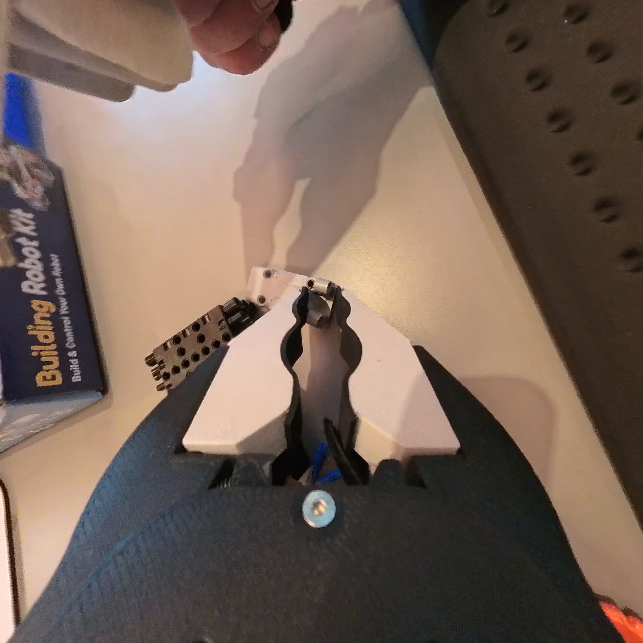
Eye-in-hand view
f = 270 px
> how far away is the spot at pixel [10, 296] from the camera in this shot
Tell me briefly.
Looking through the camera, the spot at pixel [10, 296] is about 178 millimetres away.
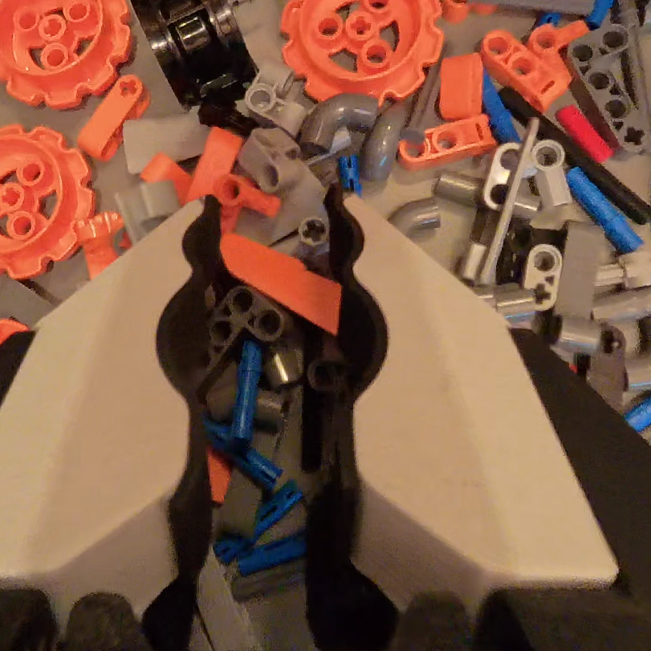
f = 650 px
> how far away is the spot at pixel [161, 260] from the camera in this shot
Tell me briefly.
Looking through the camera, the spot at pixel [161, 260] is about 106 millimetres away.
